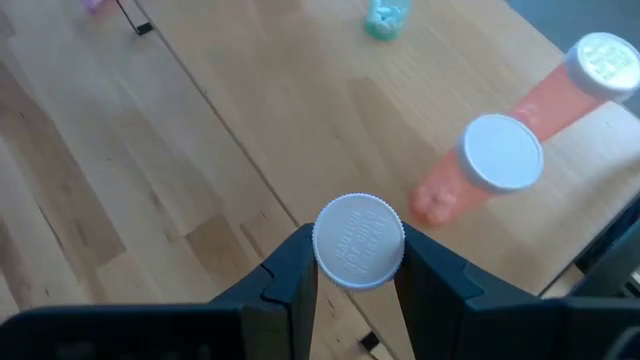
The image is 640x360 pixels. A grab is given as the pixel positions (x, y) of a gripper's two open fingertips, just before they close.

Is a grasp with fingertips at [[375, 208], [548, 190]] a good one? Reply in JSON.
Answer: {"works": true}

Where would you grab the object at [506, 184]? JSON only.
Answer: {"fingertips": [[421, 136], [502, 233]]}

